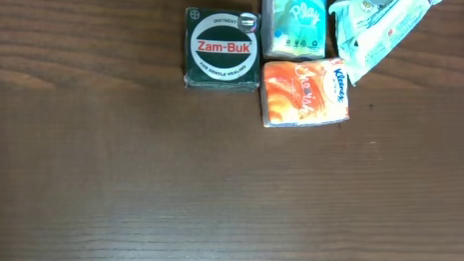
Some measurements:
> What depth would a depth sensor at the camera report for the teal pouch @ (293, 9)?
268 mm
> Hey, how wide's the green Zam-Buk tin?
61 mm
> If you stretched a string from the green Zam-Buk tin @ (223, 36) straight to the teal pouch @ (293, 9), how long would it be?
63 mm
